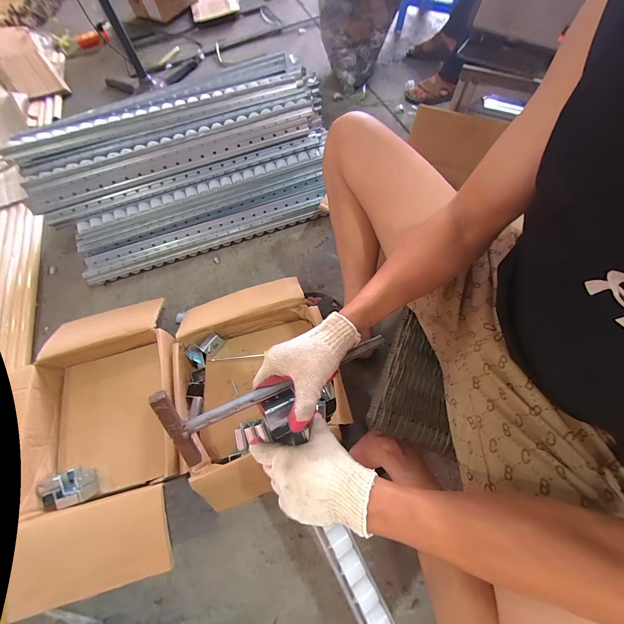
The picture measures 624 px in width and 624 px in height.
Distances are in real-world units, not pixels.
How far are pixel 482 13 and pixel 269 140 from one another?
1.825 ft

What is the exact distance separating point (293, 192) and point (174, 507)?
2.943 ft

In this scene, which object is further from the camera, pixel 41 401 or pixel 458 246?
pixel 41 401

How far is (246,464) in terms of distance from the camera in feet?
1.766

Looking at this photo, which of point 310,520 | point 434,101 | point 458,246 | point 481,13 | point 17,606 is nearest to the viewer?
point 310,520

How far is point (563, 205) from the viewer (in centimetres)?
29.0

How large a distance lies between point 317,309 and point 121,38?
6.513ft

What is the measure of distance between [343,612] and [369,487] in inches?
17.10

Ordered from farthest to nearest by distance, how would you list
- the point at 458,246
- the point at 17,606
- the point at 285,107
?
the point at 285,107, the point at 17,606, the point at 458,246

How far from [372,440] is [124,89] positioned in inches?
80.58

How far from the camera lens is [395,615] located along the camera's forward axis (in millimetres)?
508

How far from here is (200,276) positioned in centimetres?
84.5

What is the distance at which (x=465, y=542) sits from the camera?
0.836 feet

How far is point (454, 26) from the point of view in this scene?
120.3 centimetres

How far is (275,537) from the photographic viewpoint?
56.9 centimetres

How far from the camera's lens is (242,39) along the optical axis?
1519 millimetres

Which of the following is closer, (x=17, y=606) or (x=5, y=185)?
(x=17, y=606)

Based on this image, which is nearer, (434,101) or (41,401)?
(41,401)

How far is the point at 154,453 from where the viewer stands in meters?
0.602

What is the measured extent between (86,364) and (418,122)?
1.040 metres

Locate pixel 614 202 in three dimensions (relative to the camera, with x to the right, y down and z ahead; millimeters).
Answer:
(292, -106, 266)

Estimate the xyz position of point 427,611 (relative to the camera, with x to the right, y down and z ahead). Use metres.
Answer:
(0.213, 0.550, 0.506)

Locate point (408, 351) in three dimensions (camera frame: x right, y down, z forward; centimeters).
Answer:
(17.7, 7.2, 50.3)
